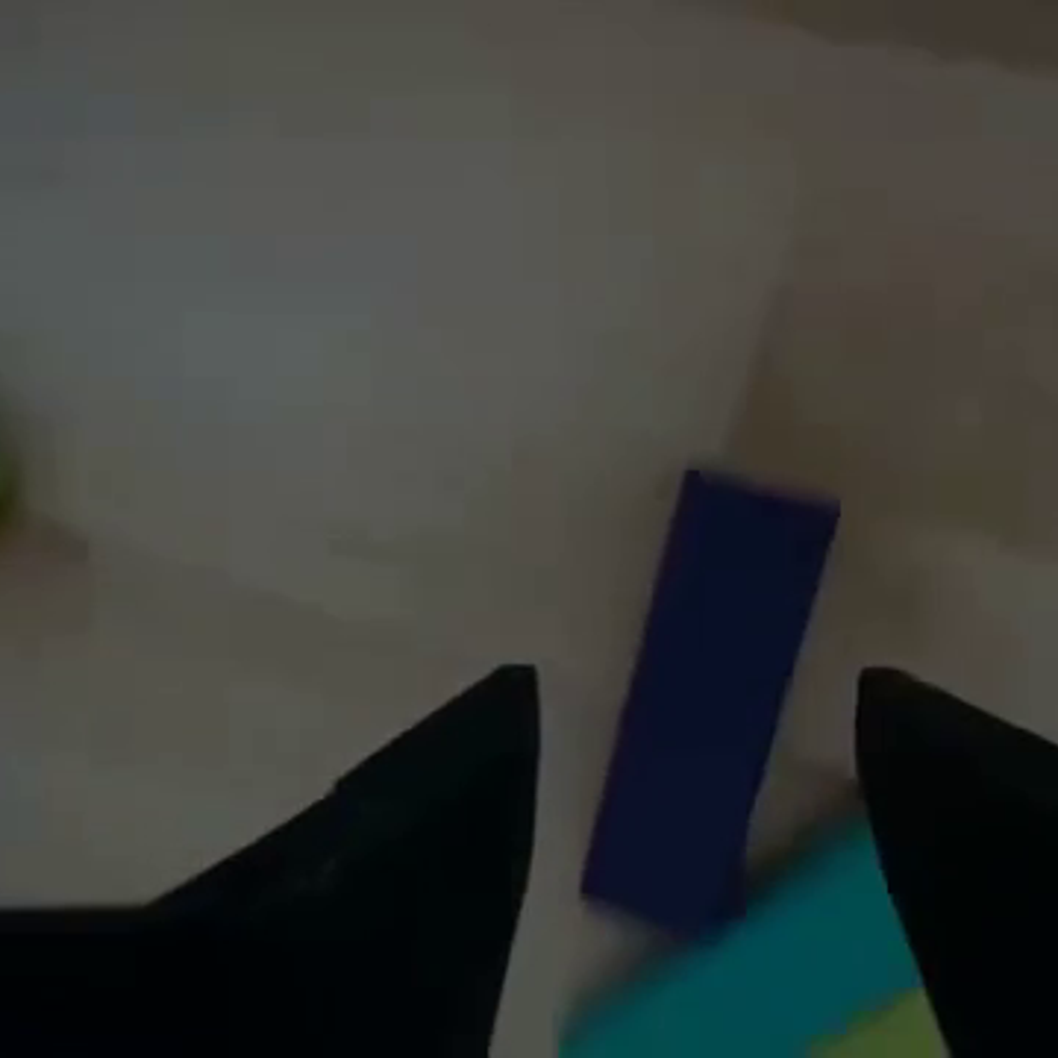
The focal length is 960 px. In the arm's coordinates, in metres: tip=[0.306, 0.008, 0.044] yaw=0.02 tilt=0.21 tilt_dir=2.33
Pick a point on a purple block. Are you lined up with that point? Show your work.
Purple block: pixel (703, 697)
Spot straight below the gripper: (718, 604)
Error right in the picture ≈ -0.002 m
Error up in the picture ≈ -0.015 m
Picture right, in the arm's axes = (cos(yaw), sin(yaw)) = (cos(0.02), sin(0.02)) = (1.000, 0.020)
Picture up, in the arm's axes = (-sin(yaw), cos(yaw)) = (-0.020, 1.000)
Move = error right × picture right + error up × picture up = -0.002 × (1.000, 0.020) + (-0.015) × (-0.020, 1.000) = (-0.002, -0.015) m
Goal = tip + move = (0.306, 0.008) + (-0.002, -0.015) = (0.304, -0.007) m
Length of the move = √((-0.002)² + (-0.015)²) = 0.015 m
Lined up (within 0.02 m)? 0.015 < 0.02, so yes
